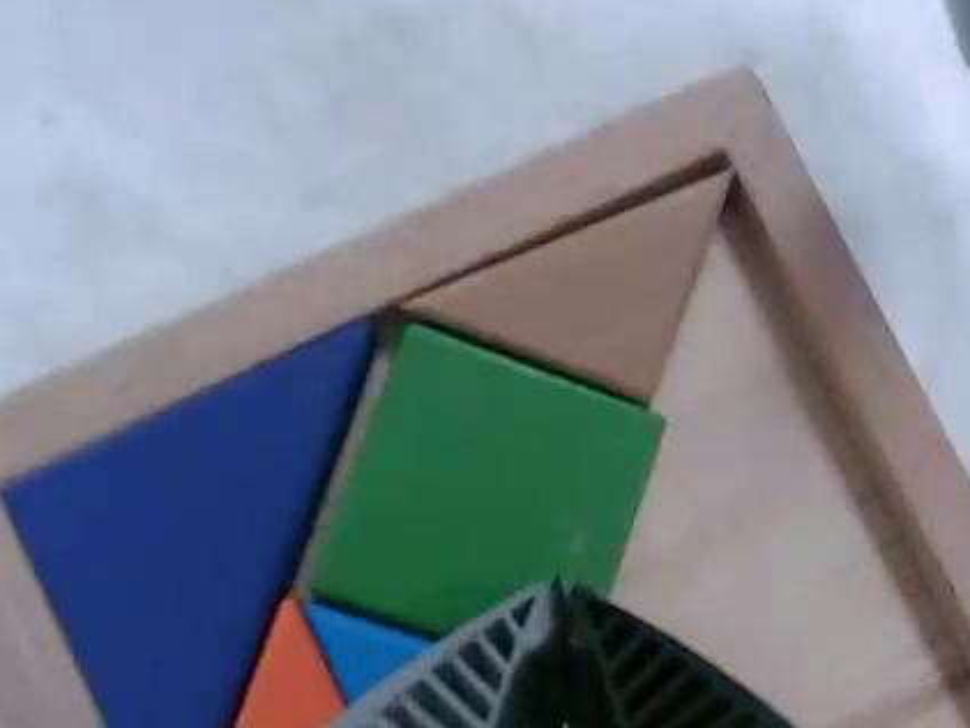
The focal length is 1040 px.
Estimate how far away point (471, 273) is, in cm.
14.4
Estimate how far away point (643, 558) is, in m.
0.14
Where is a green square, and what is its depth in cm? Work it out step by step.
Position in the image: (494, 480)
Opposite edges: (356, 456), (620, 553)
Span in the image = √((620 − 356)² + (553 − 456)²) = 281 px
Real span ≈ 3.6 cm
Distance from the camera = focal length × real span / span in the image = 1040 × 3.6 / 281 = 13.3 cm
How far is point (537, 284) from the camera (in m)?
0.14
